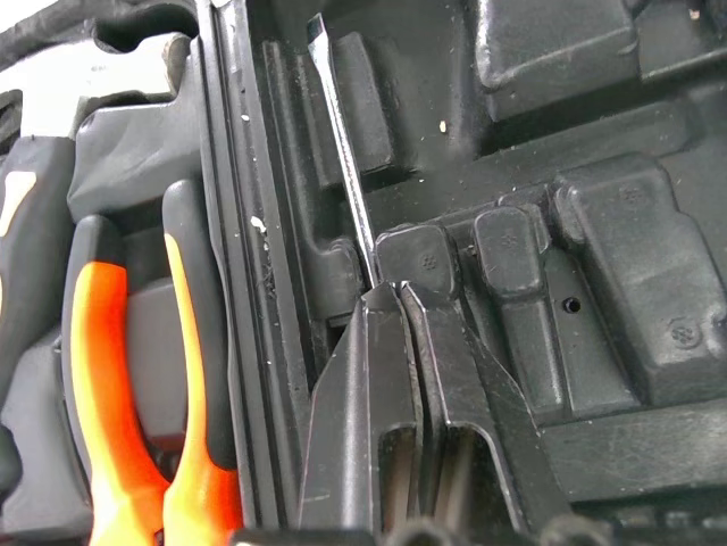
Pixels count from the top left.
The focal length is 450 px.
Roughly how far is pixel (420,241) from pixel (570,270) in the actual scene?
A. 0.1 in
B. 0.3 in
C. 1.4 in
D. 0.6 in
C

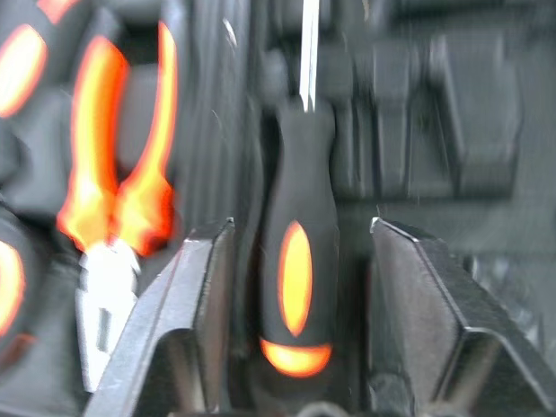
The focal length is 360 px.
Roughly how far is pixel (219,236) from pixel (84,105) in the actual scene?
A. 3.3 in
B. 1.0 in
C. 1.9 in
A

